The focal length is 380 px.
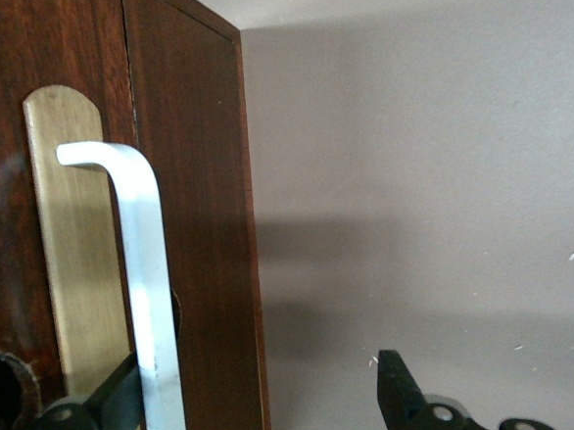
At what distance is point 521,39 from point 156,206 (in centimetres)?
21.3

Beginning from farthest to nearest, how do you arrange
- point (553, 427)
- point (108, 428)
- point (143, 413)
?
point (553, 427)
point (143, 413)
point (108, 428)

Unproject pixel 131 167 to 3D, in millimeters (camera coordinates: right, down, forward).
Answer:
(-48, -15, 118)

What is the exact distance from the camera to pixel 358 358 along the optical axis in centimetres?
26.6

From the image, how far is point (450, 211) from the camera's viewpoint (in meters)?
0.232

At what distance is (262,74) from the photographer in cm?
27.0

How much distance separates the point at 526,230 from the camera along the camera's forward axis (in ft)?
0.711

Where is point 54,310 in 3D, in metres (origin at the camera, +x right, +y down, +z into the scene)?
(-0.076, 0.031, 0.122)

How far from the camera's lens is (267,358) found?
29.5cm

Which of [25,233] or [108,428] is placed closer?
[108,428]

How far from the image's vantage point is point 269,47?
0.870 ft

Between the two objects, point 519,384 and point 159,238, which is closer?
point 159,238

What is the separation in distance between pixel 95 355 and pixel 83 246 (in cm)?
3.9

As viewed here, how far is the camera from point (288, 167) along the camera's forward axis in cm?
27.0

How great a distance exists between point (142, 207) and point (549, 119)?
21.5cm

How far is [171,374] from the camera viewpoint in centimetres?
12.8

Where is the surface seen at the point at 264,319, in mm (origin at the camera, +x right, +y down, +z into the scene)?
(-17, 81, 292)

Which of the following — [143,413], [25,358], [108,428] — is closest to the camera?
[108,428]

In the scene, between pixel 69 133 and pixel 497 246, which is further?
pixel 497 246

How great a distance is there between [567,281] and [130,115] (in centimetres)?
24.4

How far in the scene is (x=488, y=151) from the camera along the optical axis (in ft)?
0.723

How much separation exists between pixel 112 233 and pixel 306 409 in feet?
0.717

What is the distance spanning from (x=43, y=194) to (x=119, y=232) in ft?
0.107
